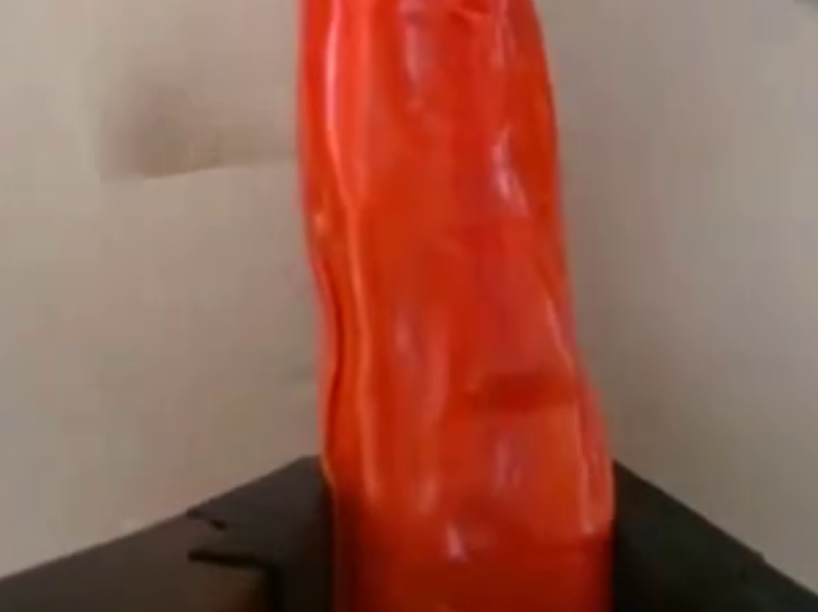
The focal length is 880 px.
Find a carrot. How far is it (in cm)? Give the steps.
Pixel: (448, 277)
Edge pixels: (322, 360), (579, 354)
Apparent span = sqrt((579 - 322)**2 + (360 - 354)**2) = 257 px
True span ~ 2.5 cm
Distance = focal length * true span / apparent span = 880 * 2.5 / 257 = 8.6 cm
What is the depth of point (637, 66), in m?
0.106
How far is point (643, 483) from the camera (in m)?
0.091
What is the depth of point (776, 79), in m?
0.104
